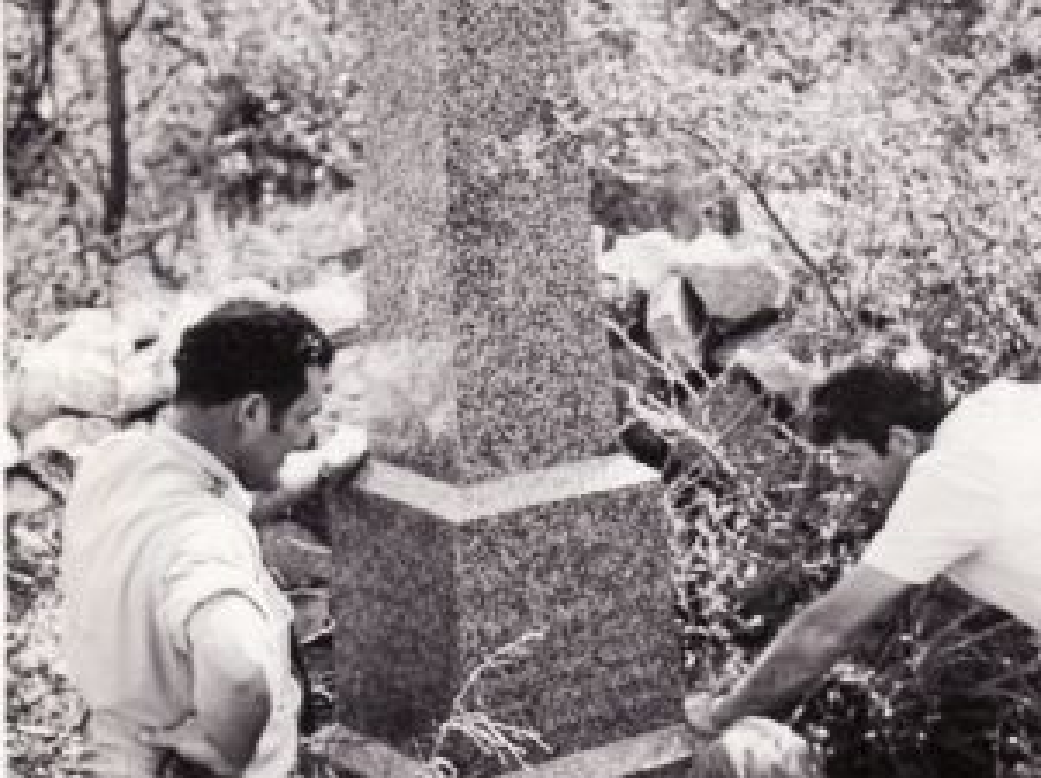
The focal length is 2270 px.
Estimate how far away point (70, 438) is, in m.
6.414
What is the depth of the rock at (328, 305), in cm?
672.7
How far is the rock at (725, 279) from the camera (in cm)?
603.9
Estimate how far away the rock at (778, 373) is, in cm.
576.2
